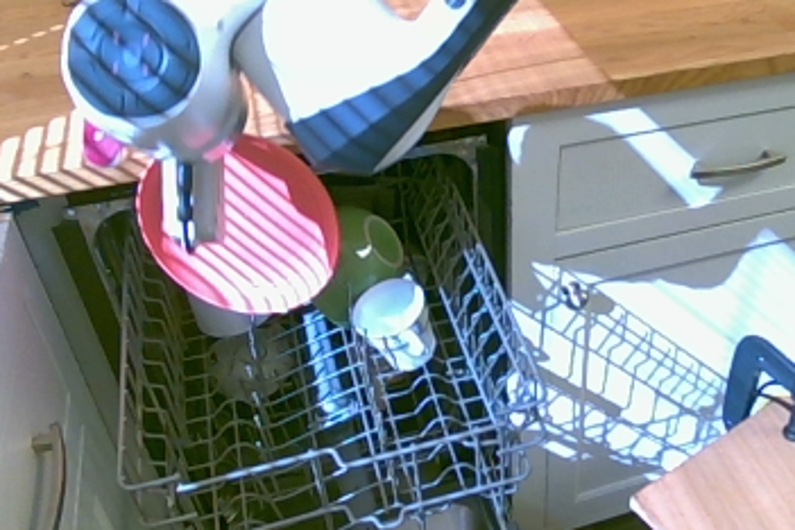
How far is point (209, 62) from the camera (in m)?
0.479
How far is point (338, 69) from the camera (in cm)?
51.4
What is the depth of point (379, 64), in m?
0.517
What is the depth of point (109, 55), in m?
0.462
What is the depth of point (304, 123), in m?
0.529
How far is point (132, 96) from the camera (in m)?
0.465
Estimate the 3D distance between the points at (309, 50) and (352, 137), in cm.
5.4
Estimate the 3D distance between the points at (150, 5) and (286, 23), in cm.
7.6
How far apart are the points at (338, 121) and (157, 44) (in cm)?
10.6
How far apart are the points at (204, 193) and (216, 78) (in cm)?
16.6
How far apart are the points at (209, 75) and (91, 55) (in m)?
0.058
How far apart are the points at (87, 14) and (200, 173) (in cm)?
18.9
